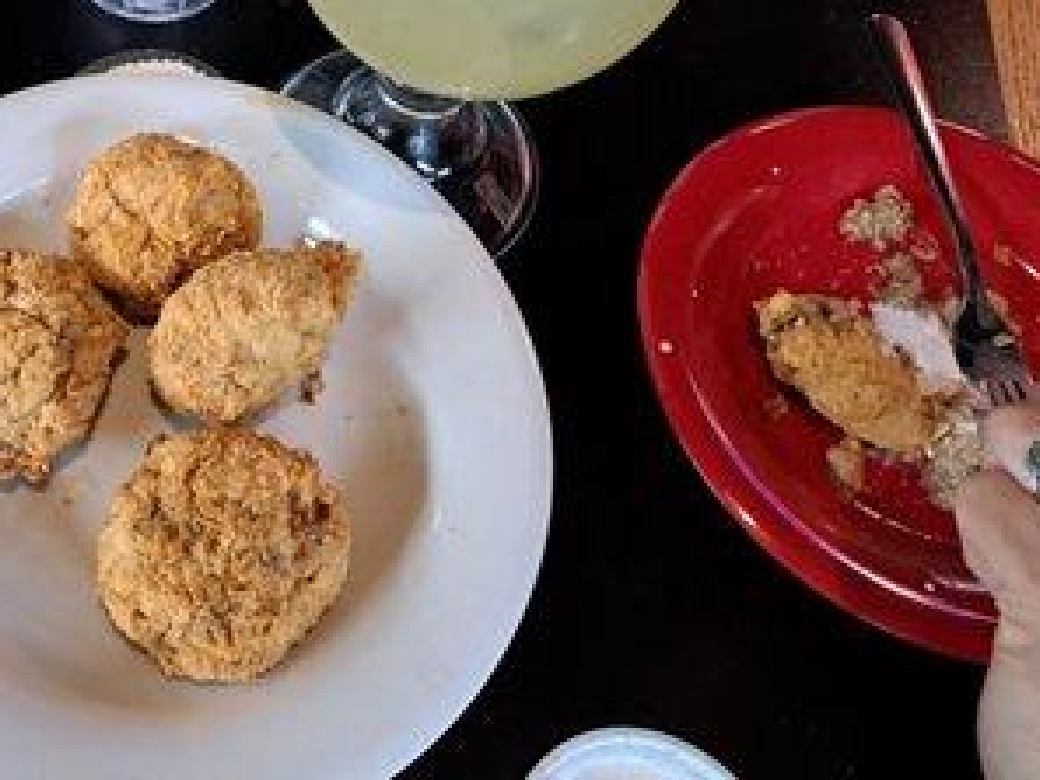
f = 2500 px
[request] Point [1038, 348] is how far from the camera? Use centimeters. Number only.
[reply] 70.7
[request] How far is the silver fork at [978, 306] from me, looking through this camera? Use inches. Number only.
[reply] 27.6
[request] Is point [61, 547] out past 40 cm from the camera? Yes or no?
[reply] yes
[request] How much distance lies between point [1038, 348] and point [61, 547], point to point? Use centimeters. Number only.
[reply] 28.3
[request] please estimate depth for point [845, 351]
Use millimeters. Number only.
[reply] 684
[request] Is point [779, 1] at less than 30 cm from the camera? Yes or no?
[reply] no
